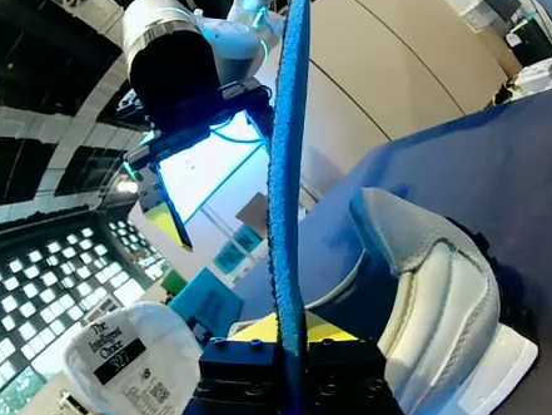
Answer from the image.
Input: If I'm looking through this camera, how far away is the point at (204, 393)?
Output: The range from the camera to the point at (204, 393) is 0.2 feet.
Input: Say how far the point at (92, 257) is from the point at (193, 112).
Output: The direct distance between the point at (92, 257) and the point at (193, 112) works out to 28.4 feet.
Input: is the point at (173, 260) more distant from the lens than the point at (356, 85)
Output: Yes.
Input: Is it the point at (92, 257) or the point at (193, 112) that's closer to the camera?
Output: Looking at the point at (92, 257) and the point at (193, 112), what sits nearer the lens is the point at (193, 112).
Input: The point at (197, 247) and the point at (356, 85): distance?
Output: The point at (356, 85) lies at a distance from the point at (197, 247) of about 6.0 feet.
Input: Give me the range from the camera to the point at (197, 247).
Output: Relative to the camera, the point at (197, 247) sits at a depth of 6.3 feet.
